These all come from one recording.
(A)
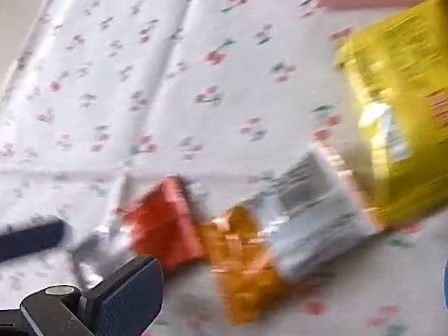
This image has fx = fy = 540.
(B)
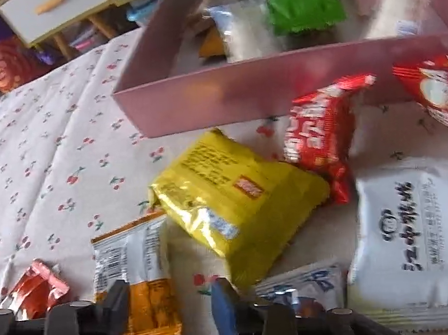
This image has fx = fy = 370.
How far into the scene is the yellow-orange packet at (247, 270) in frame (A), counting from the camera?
8.3 inches
